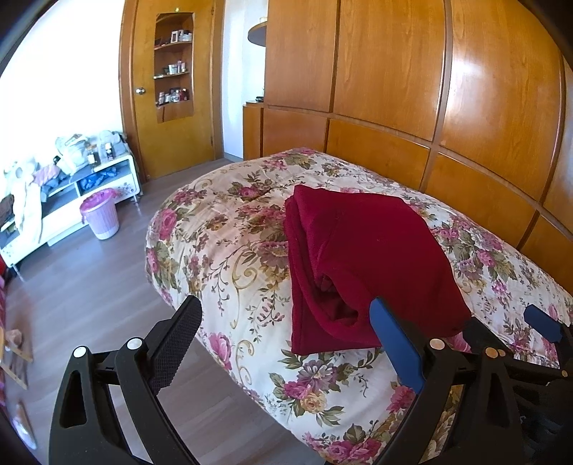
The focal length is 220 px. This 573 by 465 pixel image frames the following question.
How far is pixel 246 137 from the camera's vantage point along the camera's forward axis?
1106 millimetres

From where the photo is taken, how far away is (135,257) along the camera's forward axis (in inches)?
40.21

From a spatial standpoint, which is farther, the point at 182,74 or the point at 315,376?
the point at 182,74

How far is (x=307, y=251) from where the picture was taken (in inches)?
9.80

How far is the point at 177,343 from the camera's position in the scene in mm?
76

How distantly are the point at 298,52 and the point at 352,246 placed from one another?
2.813 ft

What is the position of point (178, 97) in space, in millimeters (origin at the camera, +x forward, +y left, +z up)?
(2099, 1369, 1783)

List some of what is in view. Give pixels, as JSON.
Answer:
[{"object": "white low cabinet", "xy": [72, 204]}, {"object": "grey plank floor", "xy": [90, 286]}]

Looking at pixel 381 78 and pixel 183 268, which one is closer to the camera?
pixel 183 268

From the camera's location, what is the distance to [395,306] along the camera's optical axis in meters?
0.17

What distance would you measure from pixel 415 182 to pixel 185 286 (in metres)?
0.69

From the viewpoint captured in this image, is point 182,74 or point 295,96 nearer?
point 295,96

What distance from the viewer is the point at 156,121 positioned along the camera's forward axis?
1.55m

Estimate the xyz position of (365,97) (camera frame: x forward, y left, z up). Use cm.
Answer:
(58.2, -25.7, 46.2)

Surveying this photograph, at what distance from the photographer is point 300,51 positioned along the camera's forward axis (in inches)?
24.95

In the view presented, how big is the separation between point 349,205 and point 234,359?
0.876ft

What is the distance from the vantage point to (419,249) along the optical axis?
0.23m

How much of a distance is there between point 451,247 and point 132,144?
2243mm
